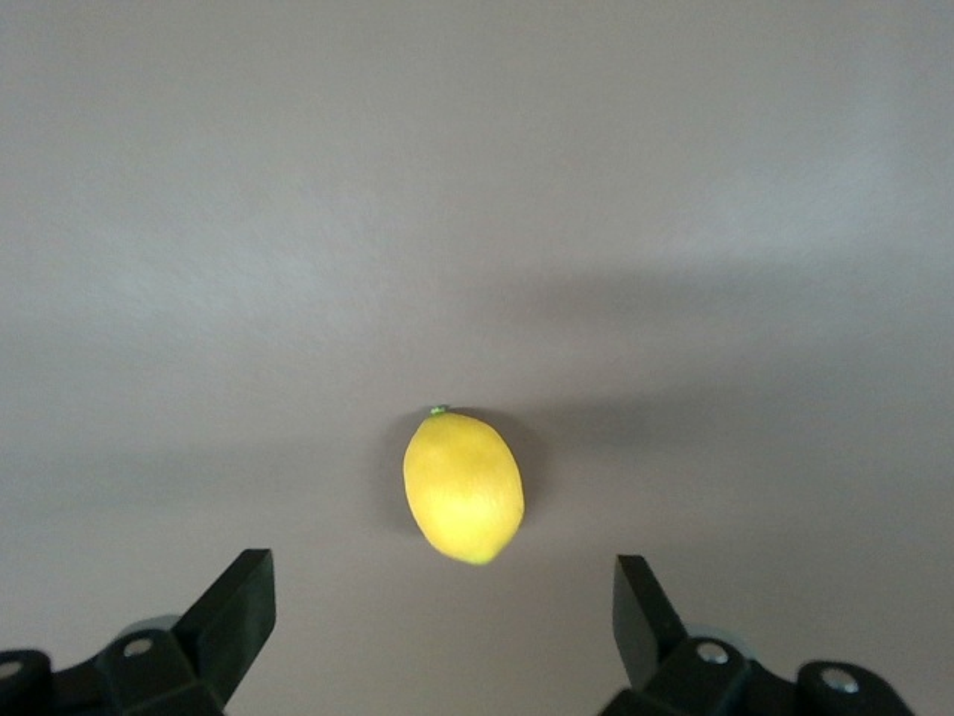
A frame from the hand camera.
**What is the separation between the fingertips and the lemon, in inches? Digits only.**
4.8

